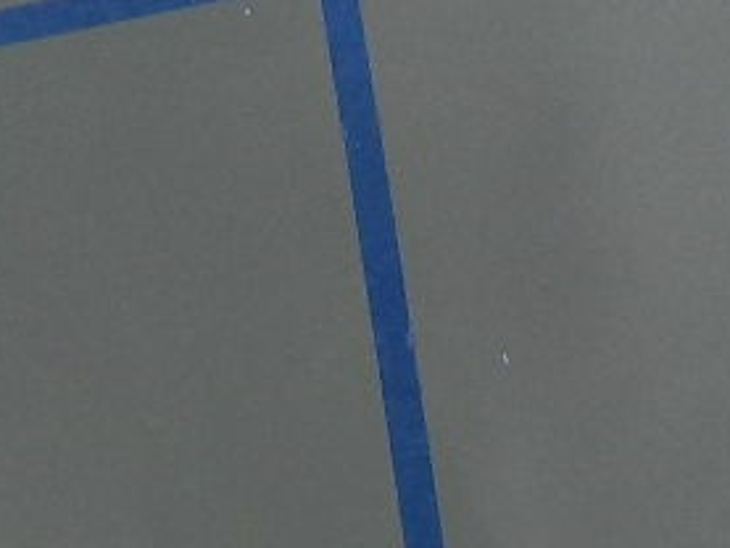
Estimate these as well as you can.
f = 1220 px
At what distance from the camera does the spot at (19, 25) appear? approx. 33.7 centimeters
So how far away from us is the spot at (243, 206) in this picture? approx. 32.1 centimeters
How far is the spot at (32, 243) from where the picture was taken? approx. 33.1 centimeters
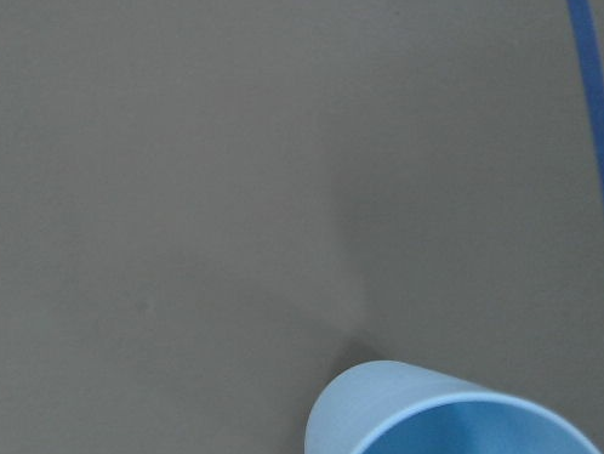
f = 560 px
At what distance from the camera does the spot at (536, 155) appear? approx. 23.9 centimeters
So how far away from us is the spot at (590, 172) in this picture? approx. 24.3 centimeters
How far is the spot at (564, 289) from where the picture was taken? approx. 24.2 centimeters
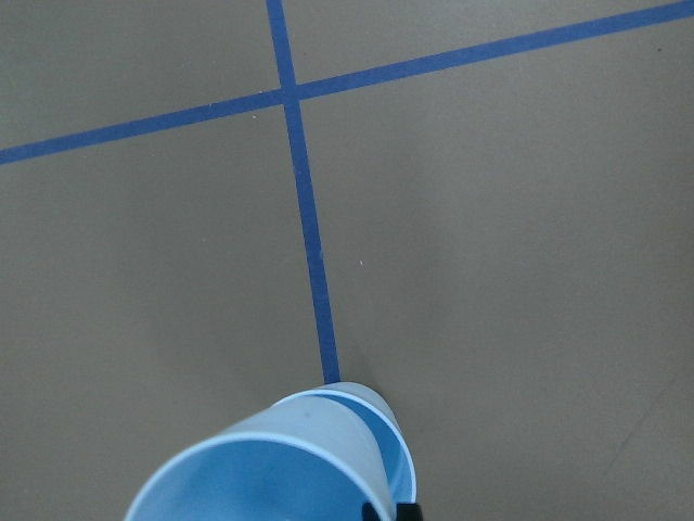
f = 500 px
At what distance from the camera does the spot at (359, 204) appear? approx. 30.2 centimeters
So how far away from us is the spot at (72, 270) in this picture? approx. 32.3 centimeters
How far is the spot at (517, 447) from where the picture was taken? approx. 28.2 centimeters
